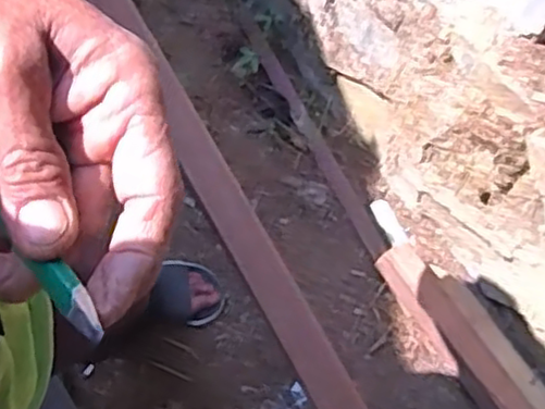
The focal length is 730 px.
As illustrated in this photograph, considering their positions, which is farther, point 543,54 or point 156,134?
point 543,54

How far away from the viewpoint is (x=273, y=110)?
4.278 ft

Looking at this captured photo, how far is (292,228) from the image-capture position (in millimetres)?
1276

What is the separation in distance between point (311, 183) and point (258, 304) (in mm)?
227

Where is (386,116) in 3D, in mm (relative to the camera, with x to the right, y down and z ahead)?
(169, -135, 1211)

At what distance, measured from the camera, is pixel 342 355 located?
1.229 m

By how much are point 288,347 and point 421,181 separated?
1.112 ft

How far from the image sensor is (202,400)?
1195mm

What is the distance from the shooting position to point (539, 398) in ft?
3.846

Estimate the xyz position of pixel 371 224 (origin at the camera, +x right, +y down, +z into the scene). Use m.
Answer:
(0.159, 0.037, 1.296)

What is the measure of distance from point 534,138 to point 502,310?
0.354m

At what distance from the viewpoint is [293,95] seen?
1.333m

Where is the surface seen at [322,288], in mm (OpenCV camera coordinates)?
(77, 143, 1255)

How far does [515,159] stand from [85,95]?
0.864 m

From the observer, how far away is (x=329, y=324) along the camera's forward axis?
1.237 m

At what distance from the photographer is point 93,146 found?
0.225 metres

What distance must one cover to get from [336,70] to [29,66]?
3.577 ft

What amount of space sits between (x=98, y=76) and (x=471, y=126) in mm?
880

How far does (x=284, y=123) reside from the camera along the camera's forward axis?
1295 mm
